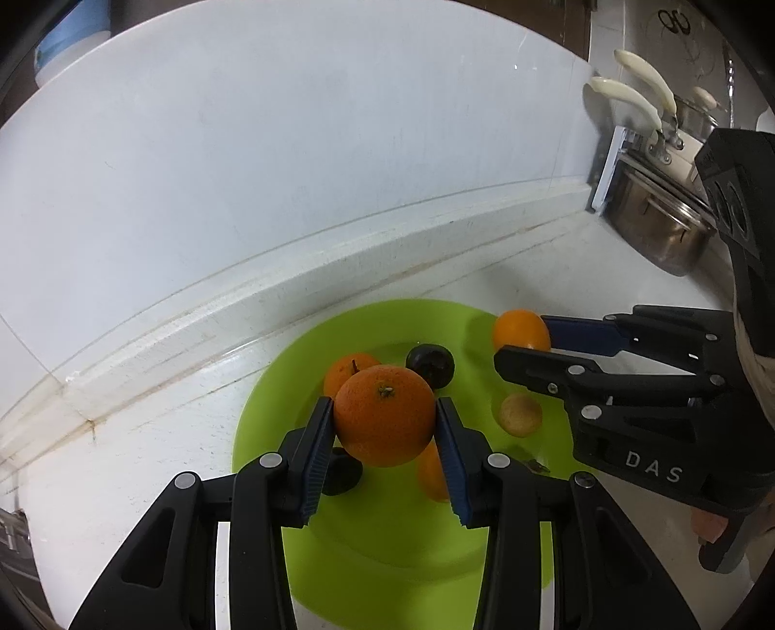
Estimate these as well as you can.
Give an estimate of the distance between the rough orange near x=384, y=422 and the green plate near x=271, y=388. Answer in centimetres.
roughly 10.4cm

In this image, which is closer: the green plate or the rough orange?
the rough orange

would the rough orange be more than 5cm across
no

